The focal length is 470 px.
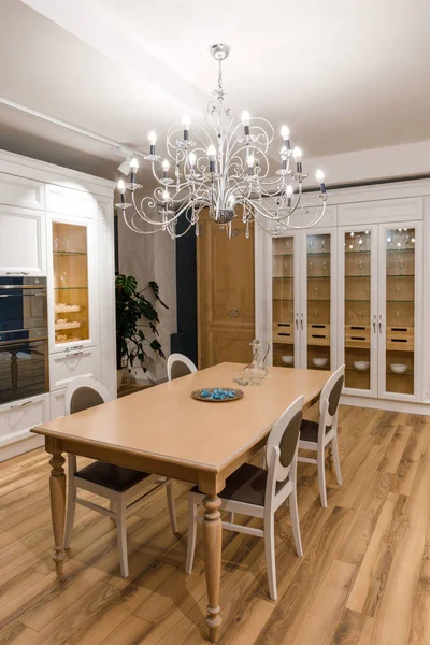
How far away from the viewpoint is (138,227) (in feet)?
20.9

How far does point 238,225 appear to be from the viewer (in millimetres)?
5652

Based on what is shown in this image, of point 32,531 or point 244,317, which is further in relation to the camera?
point 244,317

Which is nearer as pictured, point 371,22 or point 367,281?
point 371,22

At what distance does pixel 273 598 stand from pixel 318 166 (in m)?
4.15

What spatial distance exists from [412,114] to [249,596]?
355 centimetres

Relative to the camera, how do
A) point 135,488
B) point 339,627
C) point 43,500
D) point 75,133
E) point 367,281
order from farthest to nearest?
point 367,281 > point 75,133 > point 43,500 > point 135,488 > point 339,627

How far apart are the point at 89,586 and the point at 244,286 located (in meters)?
3.98

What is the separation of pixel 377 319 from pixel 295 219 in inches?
56.5

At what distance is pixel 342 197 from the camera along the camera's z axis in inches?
195

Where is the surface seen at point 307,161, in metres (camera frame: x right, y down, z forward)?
(0.99, -1.71, 4.97)

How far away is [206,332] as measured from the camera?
5.93 m

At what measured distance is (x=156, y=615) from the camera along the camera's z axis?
6.43 feet

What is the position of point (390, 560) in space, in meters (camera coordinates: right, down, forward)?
(0.89, 1.20, 2.36)

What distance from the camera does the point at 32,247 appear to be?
3805mm

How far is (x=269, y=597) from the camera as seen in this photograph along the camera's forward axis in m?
2.07

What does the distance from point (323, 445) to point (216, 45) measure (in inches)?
93.9

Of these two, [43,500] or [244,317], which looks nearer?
[43,500]

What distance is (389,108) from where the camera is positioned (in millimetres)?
3518

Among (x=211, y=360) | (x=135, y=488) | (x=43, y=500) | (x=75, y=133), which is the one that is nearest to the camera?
(x=135, y=488)

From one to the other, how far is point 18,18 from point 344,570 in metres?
3.01

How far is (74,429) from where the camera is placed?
2.16 metres

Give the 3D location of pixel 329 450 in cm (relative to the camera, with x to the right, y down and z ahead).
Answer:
(87, 98, 355)
